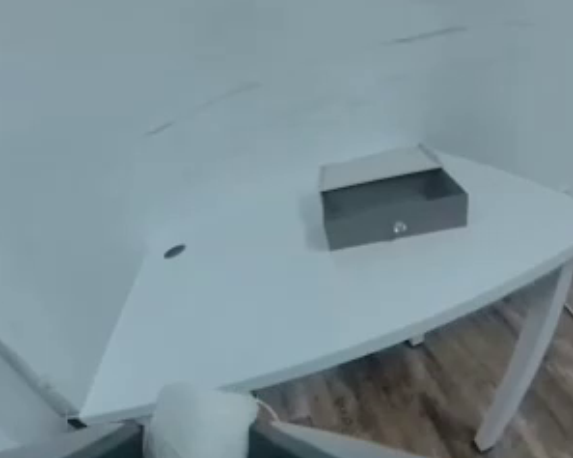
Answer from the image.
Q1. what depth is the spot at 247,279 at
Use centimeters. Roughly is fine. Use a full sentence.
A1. The distance between the lens and the spot at 247,279 is 48cm.

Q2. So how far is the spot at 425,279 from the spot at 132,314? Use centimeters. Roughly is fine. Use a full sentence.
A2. Taking depth into account, the spot at 425,279 and the spot at 132,314 are 48cm apart.

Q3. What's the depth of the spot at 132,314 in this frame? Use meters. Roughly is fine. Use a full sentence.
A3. Measured from the camera, the spot at 132,314 is 0.47m away.

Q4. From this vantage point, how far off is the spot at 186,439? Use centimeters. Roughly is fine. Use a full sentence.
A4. The distance from the camera to the spot at 186,439 is 8cm.

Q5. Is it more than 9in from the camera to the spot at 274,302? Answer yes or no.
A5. Yes

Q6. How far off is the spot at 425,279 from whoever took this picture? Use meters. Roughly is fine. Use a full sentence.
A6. The estimated depth of the spot at 425,279 from the camera is 0.38m.

